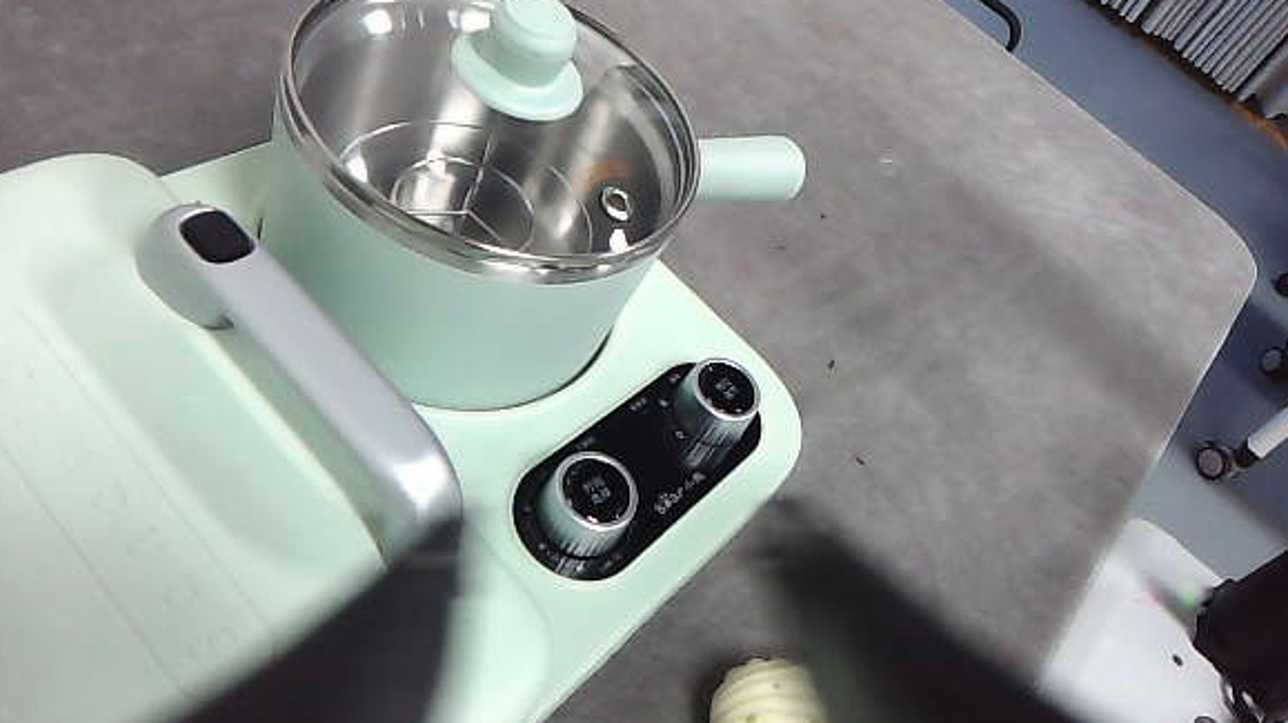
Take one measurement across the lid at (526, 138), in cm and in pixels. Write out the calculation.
Physical size ~ 15.3 cm
Edge pixels: (290, 59), (694, 194)
Apparent size = sqrt((694 - 290)**2 + (194 - 59)**2) = 426 px
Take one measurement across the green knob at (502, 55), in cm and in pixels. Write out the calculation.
Physical size ~ 4.3 cm
Edge pixels: (452, 55), (570, 55)
Apparent size = 570 - 452 = 118 px
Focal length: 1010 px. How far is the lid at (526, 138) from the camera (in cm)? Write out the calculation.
Depth = focal length * physical size / apparent size = 1010 * 15.3 / 426 = 36.3 cm
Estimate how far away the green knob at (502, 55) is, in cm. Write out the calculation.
Depth = focal length * physical size / apparent size = 1010 * 4.3 / 118 = 36.8 cm
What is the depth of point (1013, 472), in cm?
56.6
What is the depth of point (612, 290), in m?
0.372
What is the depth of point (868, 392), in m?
0.567
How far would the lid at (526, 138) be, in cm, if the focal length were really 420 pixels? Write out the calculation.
Depth = focal length * physical size / apparent size = 420 * 15.3 / 426 = 15.1 cm
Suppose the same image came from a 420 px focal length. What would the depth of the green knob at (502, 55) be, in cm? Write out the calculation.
Depth = focal length * physical size / apparent size = 420 * 4.3 / 118 = 15.3 cm
